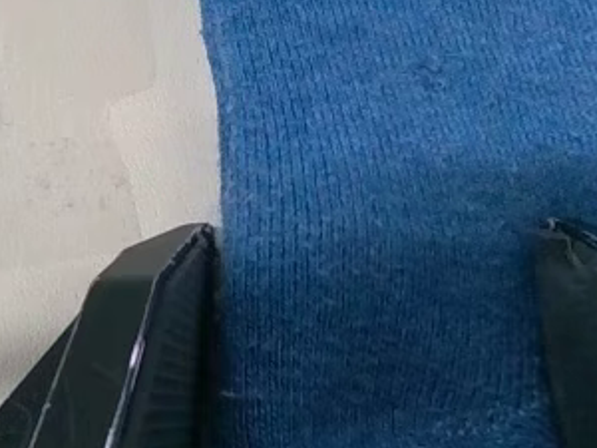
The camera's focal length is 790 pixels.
1. how far apart the surface at [198, 431] and the surface at [488, 42]
I'd say 6.6 centimeters.
2. dist the surface at [592, 200] to the surface at [106, 154]?
6.3 centimeters or so.
3. I need to know: is the surface at [106, 154] over 4.7 centimeters from the camera? Answer yes or no.
yes
